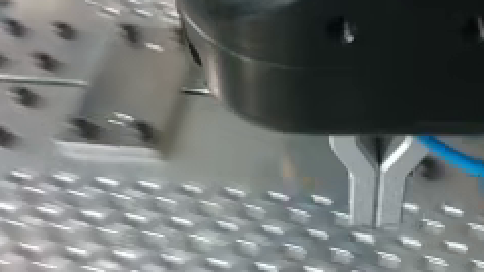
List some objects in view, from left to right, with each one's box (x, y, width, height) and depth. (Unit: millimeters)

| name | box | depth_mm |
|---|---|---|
| black bolt | [2, 18, 24, 19] | 364 |
| black bolt | [10, 85, 29, 23] | 325 |
| black bolt | [33, 53, 26, 18] | 344 |
| metal bracket plate | [59, 24, 140, 134] | 318 |
| black bolt | [71, 118, 29, 22] | 303 |
| black bolt | [120, 24, 20, 21] | 356 |
| black bolt | [132, 120, 25, 24] | 301 |
| black bolt | [415, 158, 28, 23] | 298 |

